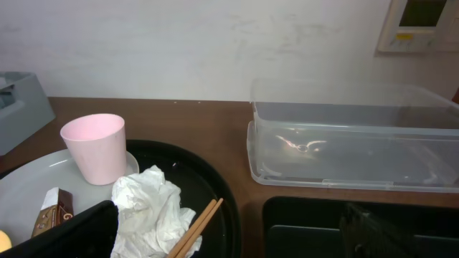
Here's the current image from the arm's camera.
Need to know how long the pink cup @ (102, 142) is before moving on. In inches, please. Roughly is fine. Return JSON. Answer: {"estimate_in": 4}
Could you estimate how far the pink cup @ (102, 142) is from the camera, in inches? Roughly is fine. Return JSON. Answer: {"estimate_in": 11}
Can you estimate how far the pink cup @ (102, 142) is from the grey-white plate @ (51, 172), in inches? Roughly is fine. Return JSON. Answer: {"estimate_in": 5}
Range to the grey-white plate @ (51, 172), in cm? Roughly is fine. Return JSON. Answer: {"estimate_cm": 35}
